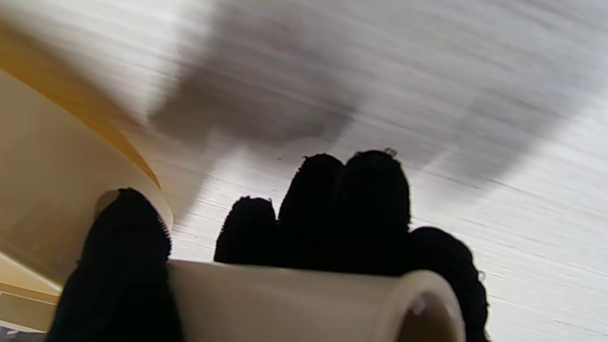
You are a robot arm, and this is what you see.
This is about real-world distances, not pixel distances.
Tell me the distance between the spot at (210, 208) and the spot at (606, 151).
about 15.2 centimetres

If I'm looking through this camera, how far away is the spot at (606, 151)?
about 10.6 centimetres

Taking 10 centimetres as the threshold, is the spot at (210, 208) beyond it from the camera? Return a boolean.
true

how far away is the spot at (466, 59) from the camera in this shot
about 9.0 centimetres

